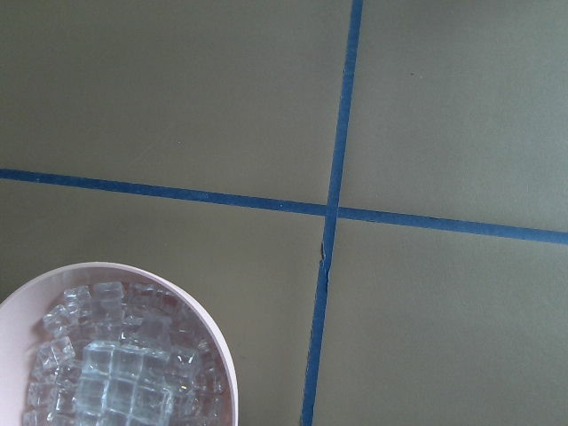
If you stretched a string from the surface at column 19, row 98 straight to the surface at column 66, row 248, how long would it be? Round it. Answer: 16 cm.
Is the gap between the camera and the surface at column 181, row 323 smaller than 50 cm? Answer: Yes.
please estimate depth for the surface at column 66, row 248
Round it. Answer: 40 cm.
Looking at this photo, what's the depth of the surface at column 197, row 153? Round it. Answer: 39 cm.
Camera-to-surface at column 210, row 68 range? Round it. Answer: 40 cm.
Estimate how far from the lens the surface at column 19, row 98 is. Round it. Answer: 42 cm.
